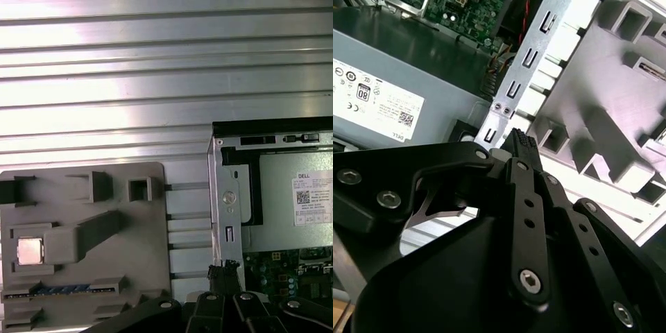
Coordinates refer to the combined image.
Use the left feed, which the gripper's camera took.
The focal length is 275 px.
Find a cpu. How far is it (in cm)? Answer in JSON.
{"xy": [29, 252], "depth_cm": 34.6}
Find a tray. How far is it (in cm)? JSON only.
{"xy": [90, 236], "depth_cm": 26.5}
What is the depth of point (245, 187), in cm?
20.4
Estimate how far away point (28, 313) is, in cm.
34.8
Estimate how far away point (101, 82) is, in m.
0.376
